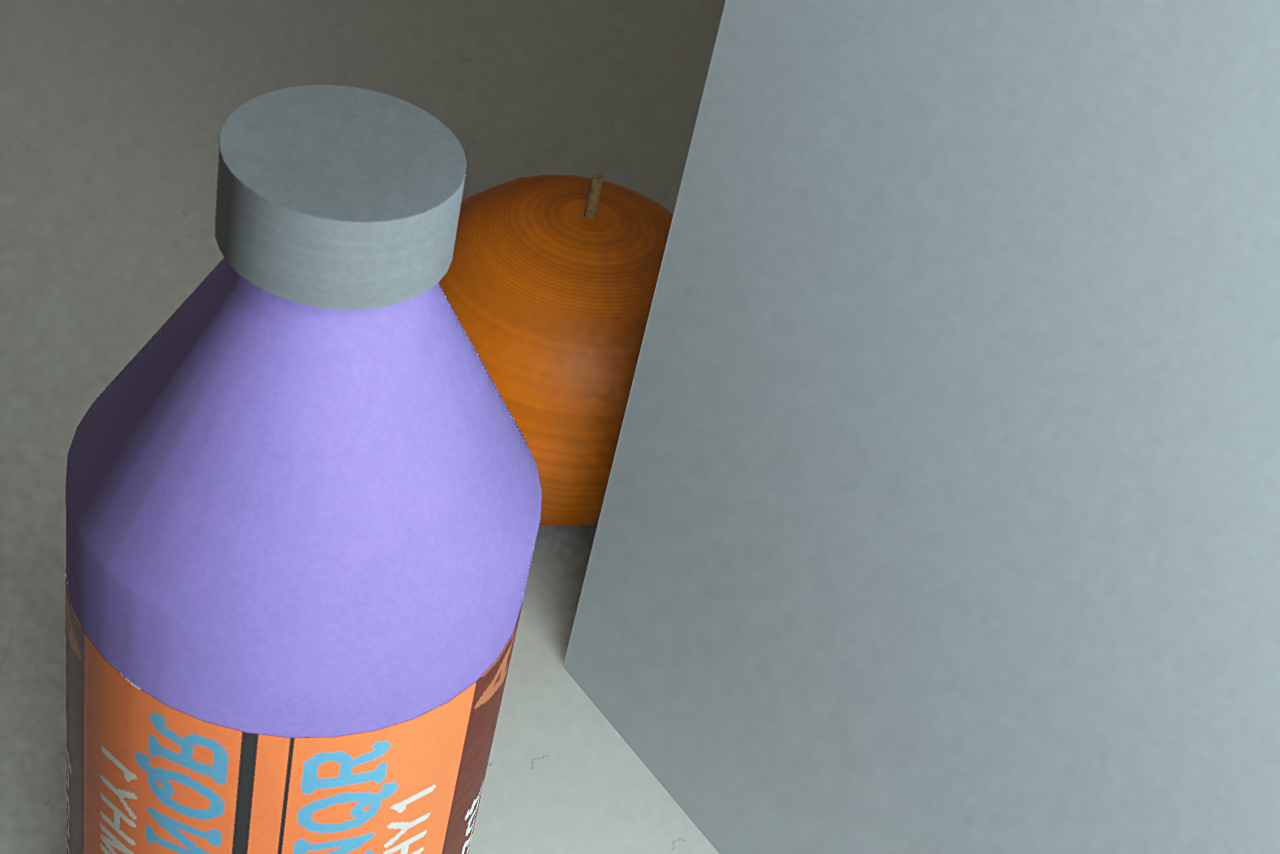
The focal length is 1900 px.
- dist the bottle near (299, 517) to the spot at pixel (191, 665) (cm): 2.6
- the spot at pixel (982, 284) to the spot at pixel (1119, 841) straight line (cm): 8.8
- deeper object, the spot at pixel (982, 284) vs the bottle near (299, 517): spot at pixel (982, 284)
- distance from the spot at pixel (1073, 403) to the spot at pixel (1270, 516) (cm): 3.4
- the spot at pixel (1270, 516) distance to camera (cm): 25.2
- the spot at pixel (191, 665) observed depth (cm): 24.7
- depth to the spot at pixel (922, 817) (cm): 32.9
